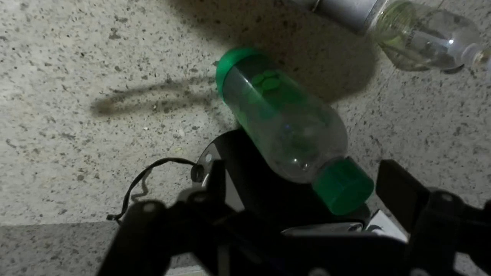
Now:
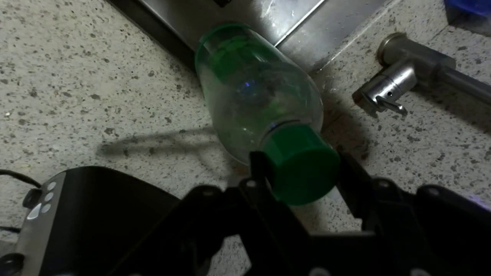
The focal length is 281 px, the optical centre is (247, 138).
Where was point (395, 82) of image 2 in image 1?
out of view
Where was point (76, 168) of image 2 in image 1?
[216, 138]
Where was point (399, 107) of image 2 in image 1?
out of view
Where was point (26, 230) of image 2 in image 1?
hidden
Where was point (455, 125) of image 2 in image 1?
out of view
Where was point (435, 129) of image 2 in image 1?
out of view
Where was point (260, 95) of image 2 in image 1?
moved
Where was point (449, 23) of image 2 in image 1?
out of view
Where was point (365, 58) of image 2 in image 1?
out of view
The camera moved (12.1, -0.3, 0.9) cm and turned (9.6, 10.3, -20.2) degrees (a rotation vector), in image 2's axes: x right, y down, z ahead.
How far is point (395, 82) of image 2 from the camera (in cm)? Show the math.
Match in image 1: out of view, so can't triangulate
Estimated depth: about 43.6 cm
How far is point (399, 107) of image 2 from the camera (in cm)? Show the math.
Match in image 1: out of view, so can't triangulate
Estimated depth: about 37.5 cm
